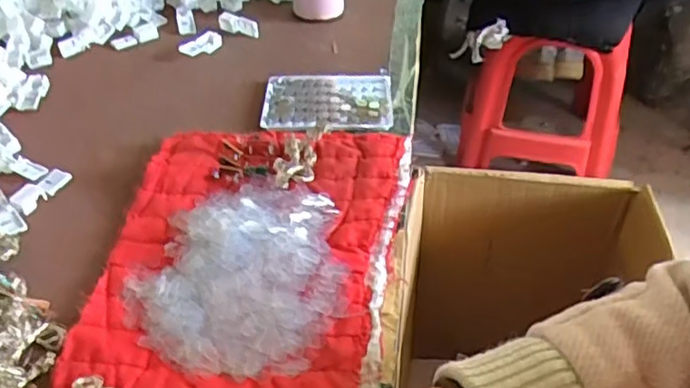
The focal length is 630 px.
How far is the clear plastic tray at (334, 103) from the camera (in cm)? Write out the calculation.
Opposite edges: (262, 103), (392, 102)
Physical size ≈ 13.3 cm
Apparent size = √((392 - 262)² + (103 - 102)²) = 130 px
Distance from the camera = focal length · physical size / apparent size = 630 · 13.3 / 130 = 64.5 cm
